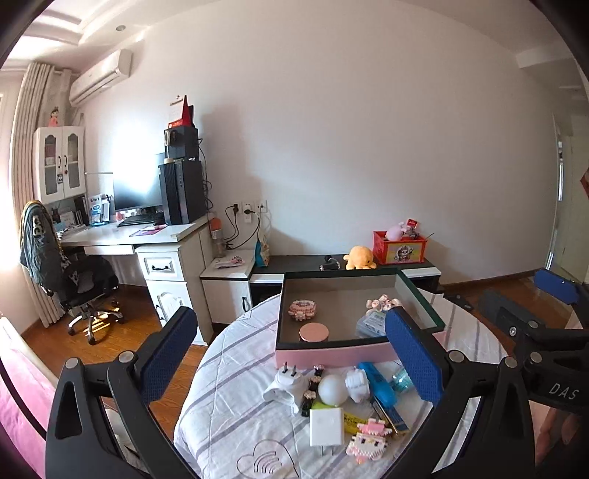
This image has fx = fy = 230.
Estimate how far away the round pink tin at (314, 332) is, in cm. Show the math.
Physical size ≈ 4.7 cm
Opposite edges: (298, 332), (329, 332)
Apparent size = 329 − 298 = 31 px
Depth = focal length × physical size ÷ apparent size = 230 × 4.7 ÷ 31 = 34.9 cm
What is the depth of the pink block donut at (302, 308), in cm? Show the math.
Physical size ≈ 5.4 cm
Opposite edges: (288, 310), (316, 310)
Apparent size = 316 − 288 = 28 px
Depth = focal length × physical size ÷ apparent size = 230 × 5.4 ÷ 28 = 44.4 cm
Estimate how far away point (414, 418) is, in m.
0.20
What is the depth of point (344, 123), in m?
1.31
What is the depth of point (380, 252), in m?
1.39
